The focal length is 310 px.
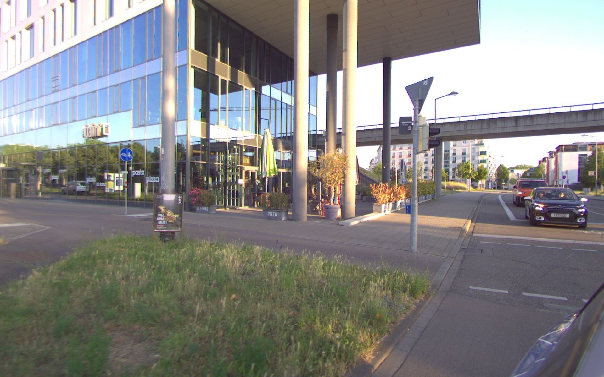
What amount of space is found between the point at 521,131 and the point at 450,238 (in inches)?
940

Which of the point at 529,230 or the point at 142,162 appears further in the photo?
the point at 142,162

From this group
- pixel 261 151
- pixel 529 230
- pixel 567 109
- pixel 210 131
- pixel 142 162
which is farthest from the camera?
pixel 142 162

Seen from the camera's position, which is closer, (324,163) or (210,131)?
(324,163)

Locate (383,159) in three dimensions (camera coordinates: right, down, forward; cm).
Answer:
(642, -186, 2342)

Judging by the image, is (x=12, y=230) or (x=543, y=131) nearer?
(x=12, y=230)

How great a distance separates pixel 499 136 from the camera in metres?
29.6

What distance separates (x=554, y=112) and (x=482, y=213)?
1567cm

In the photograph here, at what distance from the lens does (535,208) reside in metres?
12.1

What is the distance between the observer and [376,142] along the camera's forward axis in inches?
1339

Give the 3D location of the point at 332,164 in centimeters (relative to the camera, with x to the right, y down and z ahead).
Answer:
(139, -80, 1261)

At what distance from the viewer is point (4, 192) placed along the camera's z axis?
1140 inches

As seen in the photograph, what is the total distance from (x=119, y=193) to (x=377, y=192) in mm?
28646

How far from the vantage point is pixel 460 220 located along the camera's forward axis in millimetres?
12171

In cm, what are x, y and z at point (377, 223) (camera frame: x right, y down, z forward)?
(287, 134, 1135)

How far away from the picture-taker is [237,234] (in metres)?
8.89

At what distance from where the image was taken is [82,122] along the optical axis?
2125 centimetres

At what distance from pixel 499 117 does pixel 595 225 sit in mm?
17664

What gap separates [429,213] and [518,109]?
63.4ft

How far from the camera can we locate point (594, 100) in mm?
23699

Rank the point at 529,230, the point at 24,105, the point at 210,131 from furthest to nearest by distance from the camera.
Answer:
the point at 24,105
the point at 210,131
the point at 529,230

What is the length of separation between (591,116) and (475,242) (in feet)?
78.2

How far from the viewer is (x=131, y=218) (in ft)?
38.3
